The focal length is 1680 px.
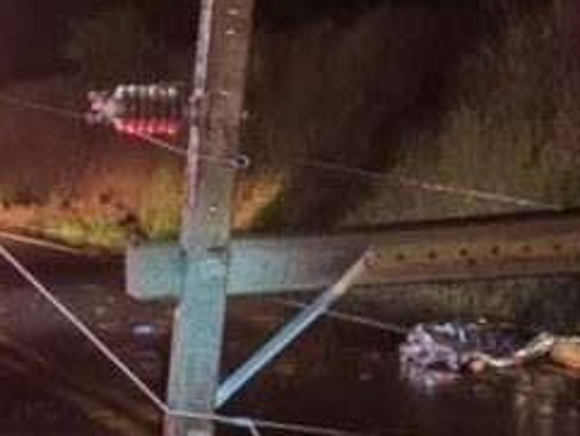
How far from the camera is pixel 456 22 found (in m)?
17.6

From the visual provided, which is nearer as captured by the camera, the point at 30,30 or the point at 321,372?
the point at 321,372

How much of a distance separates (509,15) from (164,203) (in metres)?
5.09

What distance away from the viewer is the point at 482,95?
15.8 meters

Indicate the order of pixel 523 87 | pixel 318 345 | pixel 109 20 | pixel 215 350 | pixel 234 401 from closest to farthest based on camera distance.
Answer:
pixel 215 350, pixel 234 401, pixel 318 345, pixel 523 87, pixel 109 20

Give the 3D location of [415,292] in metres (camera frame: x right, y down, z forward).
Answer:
(0.97, 0.58, 13.18)

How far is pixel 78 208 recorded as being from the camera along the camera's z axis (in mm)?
21801

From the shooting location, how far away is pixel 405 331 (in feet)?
38.2

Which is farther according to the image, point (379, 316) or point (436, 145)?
point (436, 145)

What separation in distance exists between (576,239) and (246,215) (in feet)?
45.5

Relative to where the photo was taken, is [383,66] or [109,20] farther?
[109,20]

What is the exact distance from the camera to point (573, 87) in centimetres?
1446

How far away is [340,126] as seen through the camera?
18.5 m

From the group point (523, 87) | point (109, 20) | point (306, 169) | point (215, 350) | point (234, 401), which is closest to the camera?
point (215, 350)

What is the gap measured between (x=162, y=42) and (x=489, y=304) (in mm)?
14063

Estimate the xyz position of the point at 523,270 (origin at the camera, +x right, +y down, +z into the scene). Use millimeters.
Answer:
(608, 139, 4415)

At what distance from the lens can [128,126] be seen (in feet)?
14.2

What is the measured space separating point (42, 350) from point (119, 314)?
1690 mm

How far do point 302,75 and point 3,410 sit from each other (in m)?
11.6

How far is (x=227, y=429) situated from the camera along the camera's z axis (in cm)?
836

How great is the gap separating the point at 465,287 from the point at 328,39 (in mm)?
7924

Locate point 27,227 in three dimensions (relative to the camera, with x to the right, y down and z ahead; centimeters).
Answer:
(-318, 12, 2034)

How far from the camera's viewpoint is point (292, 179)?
18.2 meters
